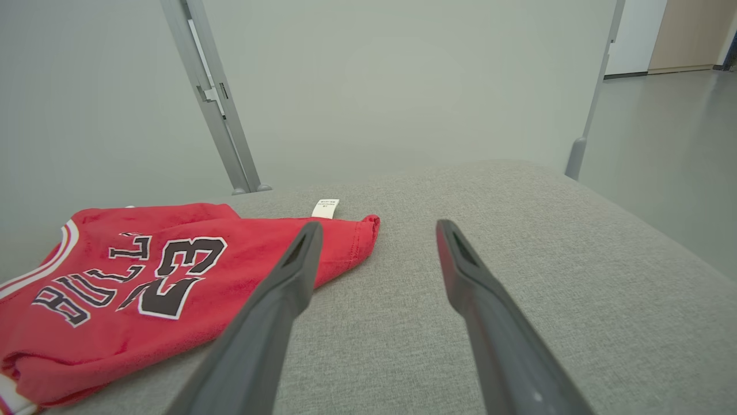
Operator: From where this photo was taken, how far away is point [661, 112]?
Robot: That's 2085 mm.
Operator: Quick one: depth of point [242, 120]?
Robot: That's 677 mm.
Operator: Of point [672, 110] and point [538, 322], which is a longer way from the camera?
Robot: Point [672, 110].
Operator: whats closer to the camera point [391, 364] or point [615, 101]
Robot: Looks like point [391, 364].
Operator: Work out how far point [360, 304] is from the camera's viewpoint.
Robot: I'd estimate 229 mm.
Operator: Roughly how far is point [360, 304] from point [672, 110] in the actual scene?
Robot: About 3127 mm.
